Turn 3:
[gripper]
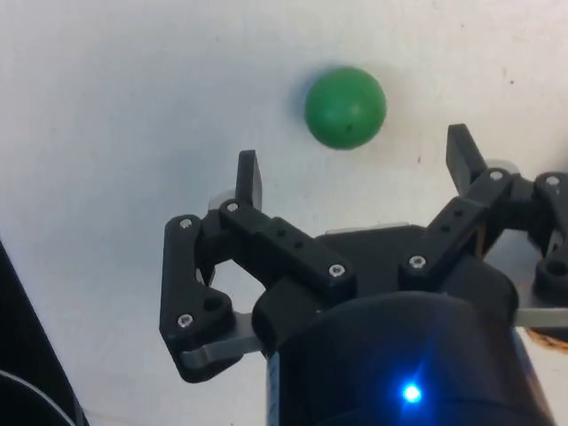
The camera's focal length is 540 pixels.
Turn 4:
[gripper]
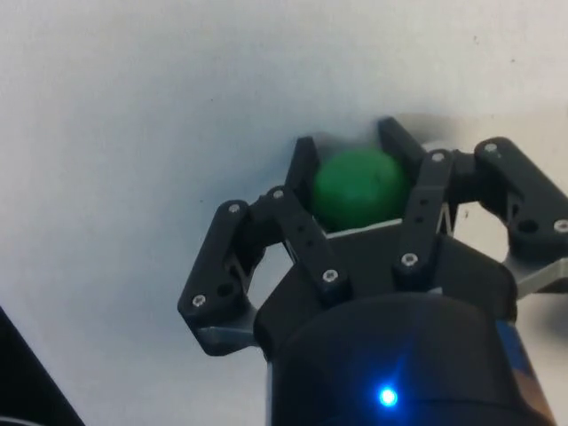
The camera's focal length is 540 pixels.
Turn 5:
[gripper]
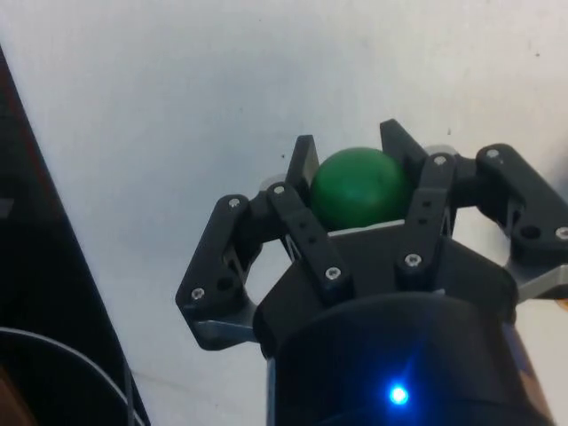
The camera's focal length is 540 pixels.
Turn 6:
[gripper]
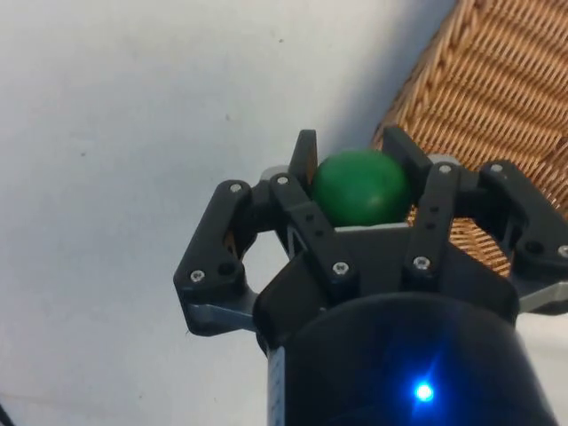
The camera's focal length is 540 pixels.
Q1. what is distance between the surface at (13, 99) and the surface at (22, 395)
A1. 36.9 centimetres

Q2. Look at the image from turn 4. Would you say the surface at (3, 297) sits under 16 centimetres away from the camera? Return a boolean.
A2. false

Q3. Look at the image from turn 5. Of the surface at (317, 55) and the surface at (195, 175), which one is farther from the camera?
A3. the surface at (195, 175)

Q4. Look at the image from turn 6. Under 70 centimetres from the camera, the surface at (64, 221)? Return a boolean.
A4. true

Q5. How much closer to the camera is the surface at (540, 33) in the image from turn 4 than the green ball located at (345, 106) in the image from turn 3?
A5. 6.0 centimetres

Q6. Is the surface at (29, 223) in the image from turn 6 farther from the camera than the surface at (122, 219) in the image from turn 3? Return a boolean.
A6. true

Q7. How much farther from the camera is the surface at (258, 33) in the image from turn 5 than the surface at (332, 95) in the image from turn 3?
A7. 5.4 centimetres

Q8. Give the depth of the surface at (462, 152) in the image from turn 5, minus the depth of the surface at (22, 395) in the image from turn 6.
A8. -23.5 centimetres

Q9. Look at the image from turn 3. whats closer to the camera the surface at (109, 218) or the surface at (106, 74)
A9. the surface at (106, 74)

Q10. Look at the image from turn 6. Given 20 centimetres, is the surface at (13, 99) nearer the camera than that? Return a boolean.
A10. false

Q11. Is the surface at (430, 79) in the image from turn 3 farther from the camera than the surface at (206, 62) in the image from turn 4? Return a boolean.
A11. true

